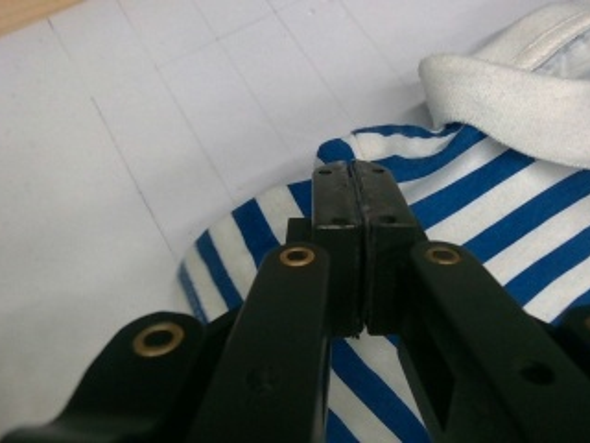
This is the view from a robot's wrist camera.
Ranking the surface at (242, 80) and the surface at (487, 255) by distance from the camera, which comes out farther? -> I'd go with the surface at (242, 80).
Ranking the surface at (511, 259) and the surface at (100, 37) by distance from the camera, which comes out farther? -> I'd go with the surface at (100, 37).
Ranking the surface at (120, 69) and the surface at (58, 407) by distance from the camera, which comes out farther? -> I'd go with the surface at (120, 69).
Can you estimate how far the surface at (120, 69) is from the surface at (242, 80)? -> Around 5.4 cm, point to point.
